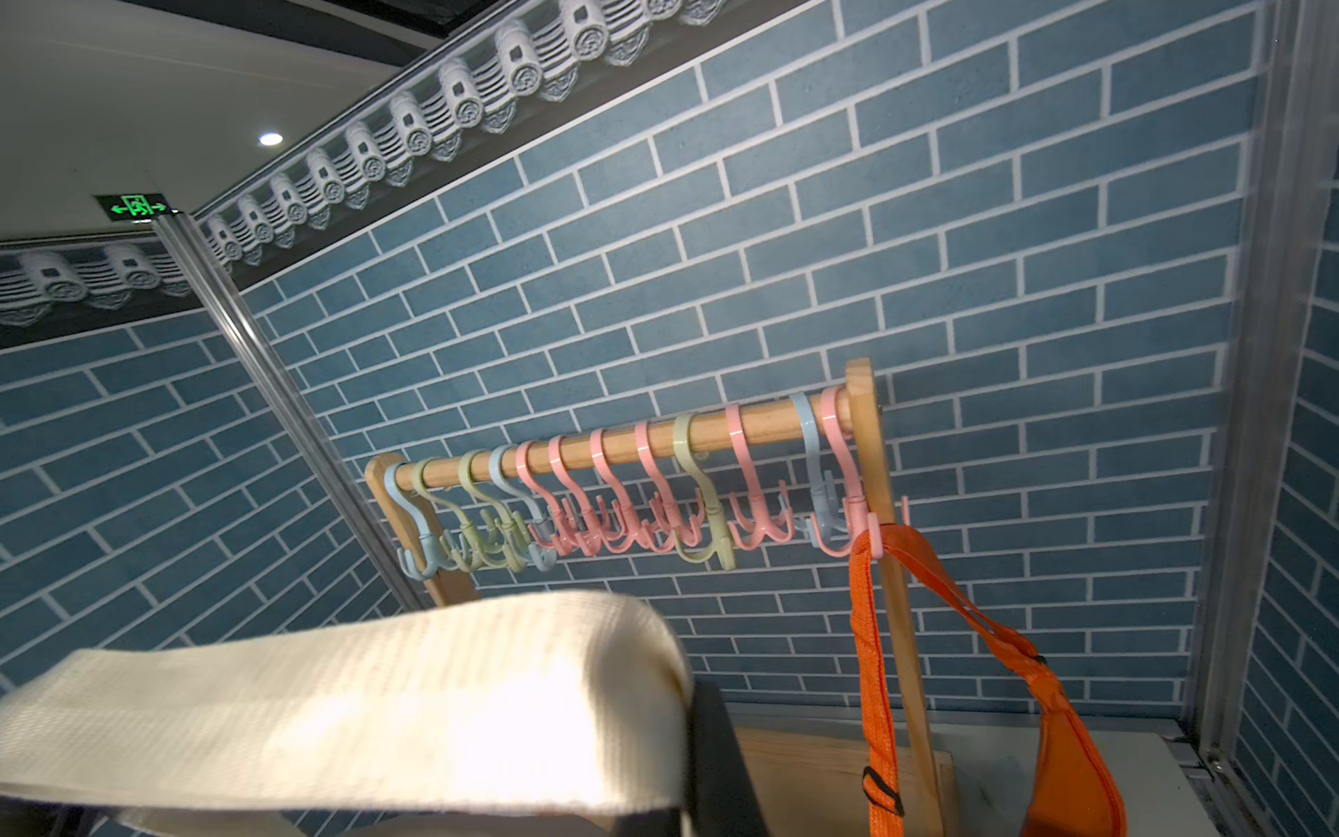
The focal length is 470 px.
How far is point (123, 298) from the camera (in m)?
0.630
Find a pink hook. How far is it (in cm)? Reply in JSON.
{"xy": [760, 527], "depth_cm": 39.5}
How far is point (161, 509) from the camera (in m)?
0.633
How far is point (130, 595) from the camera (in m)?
0.594
